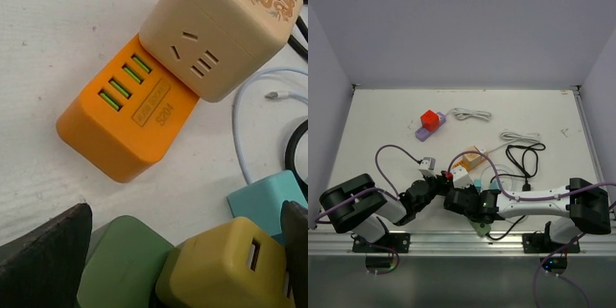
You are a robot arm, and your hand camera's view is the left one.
Query: Do you know how far the fingertips are from the green plastic power strip at [119, 290]? Give it in millimetres. Digits only.
Result: 39
Query: my fingertips and the yellow cube-shaped plastic plug at [224, 285], less than 16 mm apart? Return a boolean.
Result: False
